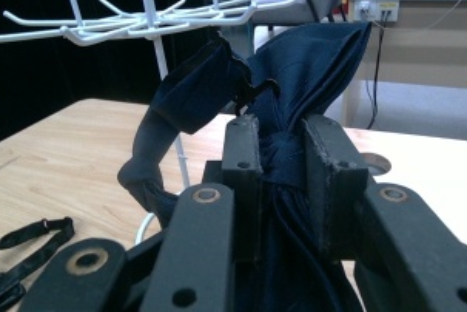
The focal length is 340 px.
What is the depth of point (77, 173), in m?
0.432
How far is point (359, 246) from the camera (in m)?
0.074
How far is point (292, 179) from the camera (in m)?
0.091
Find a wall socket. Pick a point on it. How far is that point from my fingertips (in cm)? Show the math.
Where the fingertips would meet: pixel (280, 146), depth ≈ 11.2 cm
Wall socket: pixel (373, 8), depth ≈ 130.3 cm
Ahead = object depth − fingertip depth = 130.3 − 11.2 = 119.1 cm
Right of the fingertips ≈ 46.1 cm
Down from the fingertips ≈ -46.6 cm
Straight-line distance = √(ahead² + right² + down²) = √(119.1² + 46.1² + (-46.6)²) = 135.9 cm
